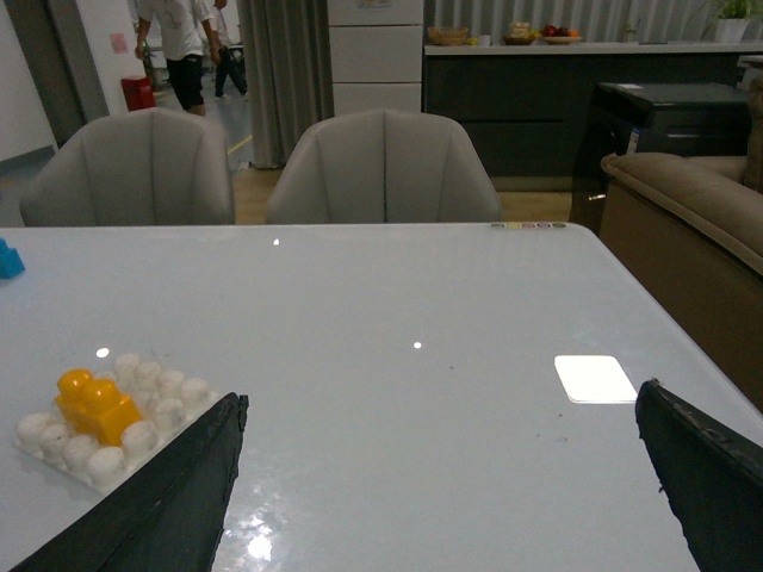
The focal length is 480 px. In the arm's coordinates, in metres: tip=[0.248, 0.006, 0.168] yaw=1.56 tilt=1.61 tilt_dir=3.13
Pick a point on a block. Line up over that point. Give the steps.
Block: at (95, 405)
Where the gripper would land: below the picture
Error right in the picture ~ -0.249 m
Error up in the picture ~ 0.220 m
Picture right, in the arm's axes = (cos(yaw), sin(yaw)) = (cos(1.56), sin(1.56)) = (0.011, 1.000)
Picture up, in the arm's axes = (-sin(yaw), cos(yaw)) = (-1.000, 0.011)
Move = error right * picture right + error up * picture up = -0.249 * (0.011, 1.000) + 0.220 * (-1.000, 0.011) = (-0.223, -0.247) m
New position = tip + move = (0.248, 0.006) + (-0.223, -0.247) = (0.025, -0.241) m
Distance to move = sqrt((-0.223)**2 + (-0.247)**2) = 0.333 m
Lined up before the move (within 0.02 m)? 0.333 >= 0.02, so no
